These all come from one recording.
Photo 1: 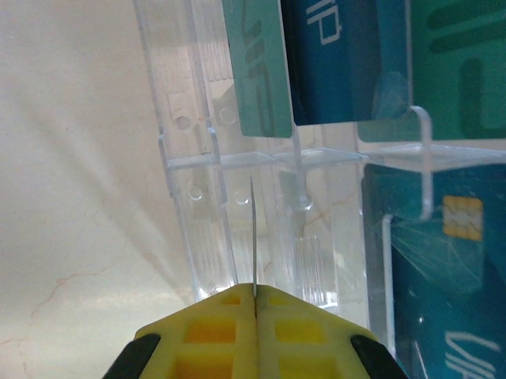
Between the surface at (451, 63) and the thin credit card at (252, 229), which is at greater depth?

The thin credit card at (252, 229)

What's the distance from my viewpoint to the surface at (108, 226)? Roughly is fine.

17 centimeters

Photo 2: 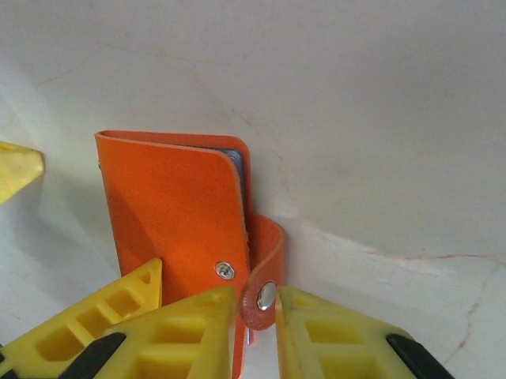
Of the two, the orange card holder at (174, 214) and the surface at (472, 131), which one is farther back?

The orange card holder at (174, 214)

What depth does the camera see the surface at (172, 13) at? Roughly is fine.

11 centimeters

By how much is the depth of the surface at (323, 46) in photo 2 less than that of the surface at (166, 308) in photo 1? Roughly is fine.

9 centimeters

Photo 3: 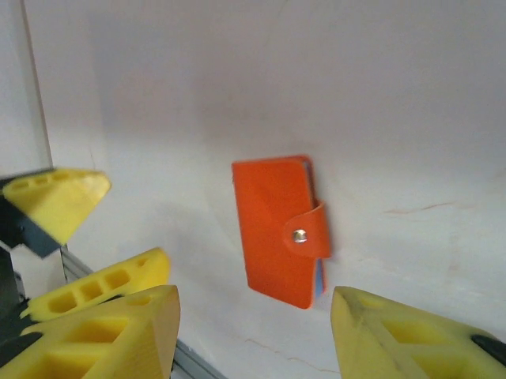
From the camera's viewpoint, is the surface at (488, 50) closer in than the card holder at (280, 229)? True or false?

True

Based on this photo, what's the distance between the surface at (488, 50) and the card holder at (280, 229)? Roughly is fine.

15 centimeters

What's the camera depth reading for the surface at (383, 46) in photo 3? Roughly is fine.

17 centimeters

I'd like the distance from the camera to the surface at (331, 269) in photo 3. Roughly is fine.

22 centimeters

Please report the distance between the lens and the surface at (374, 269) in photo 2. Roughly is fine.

11 centimeters

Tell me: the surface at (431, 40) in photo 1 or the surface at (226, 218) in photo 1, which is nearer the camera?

The surface at (431, 40) in photo 1

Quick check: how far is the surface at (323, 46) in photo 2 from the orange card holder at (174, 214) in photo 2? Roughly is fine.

8 centimeters

